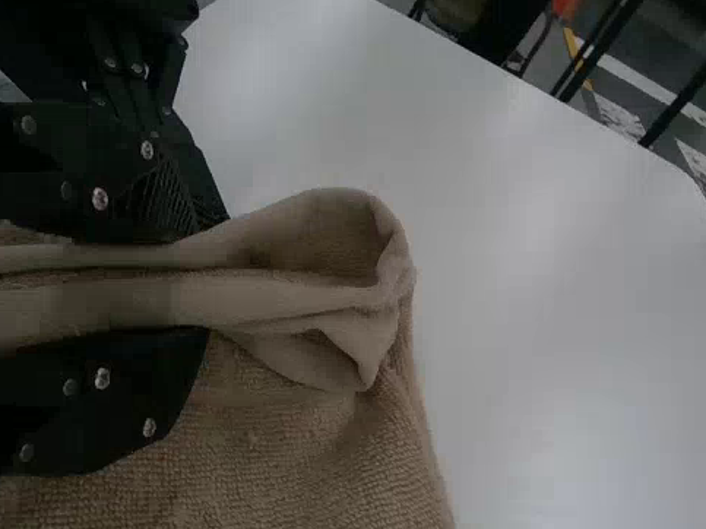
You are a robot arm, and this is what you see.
depth to the surface at (240, 8)	20.9 inches
more distant: the surface at (350, 399) or the surface at (564, 482)	the surface at (564, 482)
nearer to lens (the surface at (300, 456) / the surface at (211, 120))	the surface at (300, 456)
the surface at (632, 363) distance from viewpoint	15.3 inches
the surface at (564, 482) → the surface at (240, 395) length	6.9 inches
dist the surface at (632, 363) to the surface at (300, 456)	10.7 inches
camera-to-surface at (240, 395) distance	9.3 inches
